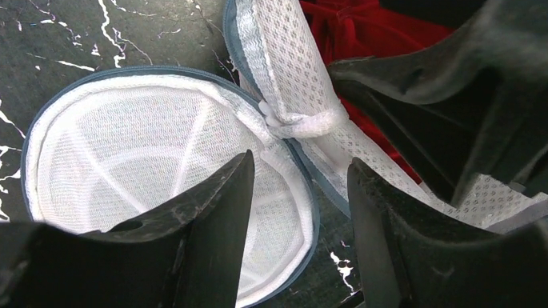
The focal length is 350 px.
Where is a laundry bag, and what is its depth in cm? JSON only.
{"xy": [143, 127], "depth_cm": 16.2}
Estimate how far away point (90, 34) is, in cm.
18.7
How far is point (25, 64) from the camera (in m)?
0.180
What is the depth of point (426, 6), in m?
0.159
